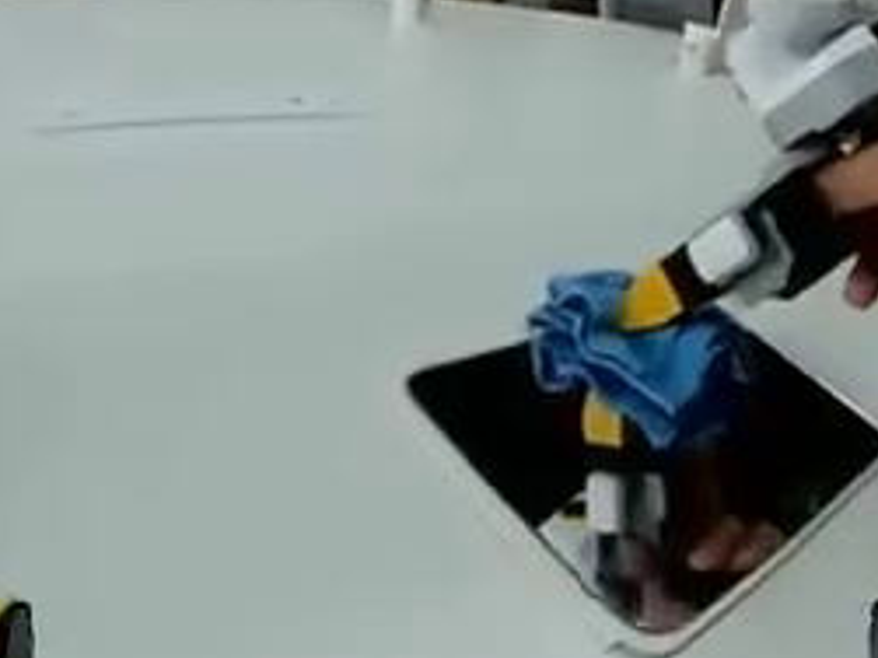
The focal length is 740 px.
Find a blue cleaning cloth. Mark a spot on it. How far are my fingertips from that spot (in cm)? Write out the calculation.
Where the fingertips would meet: pixel (436, 598), depth: about 12.4 cm
Blue cleaning cloth: pixel (673, 372), depth: about 32.4 cm
Ahead = object depth - fingertip depth = 32.4 - 12.4 = 20.0 cm
Right of the fingertips: about 10.3 cm
Down from the fingertips: about -2.3 cm
Total distance = sqrt(ahead^2 + right^2 + down^2) = sqrt(20.0^2 + 10.3^2 + (-2.3)^2) = 22.6 cm
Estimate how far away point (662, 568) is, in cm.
26.6
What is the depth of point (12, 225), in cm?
37.5
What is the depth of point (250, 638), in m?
0.21
